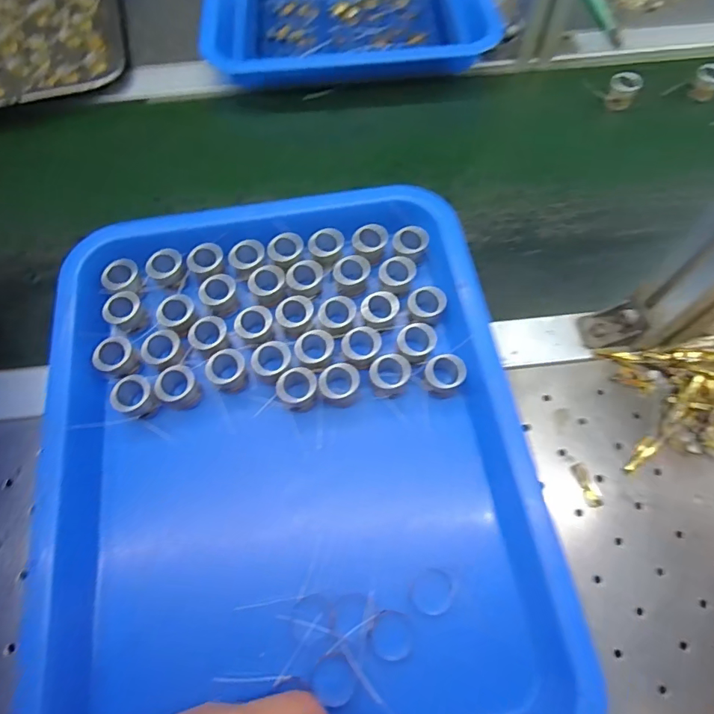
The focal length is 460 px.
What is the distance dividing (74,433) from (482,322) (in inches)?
11.03

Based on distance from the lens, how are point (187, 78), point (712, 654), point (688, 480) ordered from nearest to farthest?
point (712, 654)
point (688, 480)
point (187, 78)

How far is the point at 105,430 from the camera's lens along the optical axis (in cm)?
31.8

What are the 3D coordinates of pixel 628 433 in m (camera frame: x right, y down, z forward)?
(0.189, 0.053, 0.318)

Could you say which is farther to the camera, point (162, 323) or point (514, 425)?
point (162, 323)

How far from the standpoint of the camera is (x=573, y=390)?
0.331m

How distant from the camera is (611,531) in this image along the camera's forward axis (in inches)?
11.54

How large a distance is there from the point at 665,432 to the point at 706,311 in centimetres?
8.5

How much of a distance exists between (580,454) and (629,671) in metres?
0.126

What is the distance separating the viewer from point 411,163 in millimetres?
435

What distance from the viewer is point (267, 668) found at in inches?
10.42

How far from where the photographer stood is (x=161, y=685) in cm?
26.1

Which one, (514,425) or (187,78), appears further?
(187,78)

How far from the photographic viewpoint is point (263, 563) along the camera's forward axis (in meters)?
0.289

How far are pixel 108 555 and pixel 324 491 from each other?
0.140 metres

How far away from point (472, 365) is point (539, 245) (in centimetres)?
15.2

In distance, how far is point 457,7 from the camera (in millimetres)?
486

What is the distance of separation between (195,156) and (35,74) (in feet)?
0.723

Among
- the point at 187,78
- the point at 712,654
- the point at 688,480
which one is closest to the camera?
the point at 712,654

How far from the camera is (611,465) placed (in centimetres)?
31.0

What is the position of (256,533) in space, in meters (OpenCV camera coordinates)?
(-0.064, 0.114, 0.296)

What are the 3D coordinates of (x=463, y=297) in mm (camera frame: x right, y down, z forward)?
(77, -42, 329)

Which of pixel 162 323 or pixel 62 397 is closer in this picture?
pixel 62 397
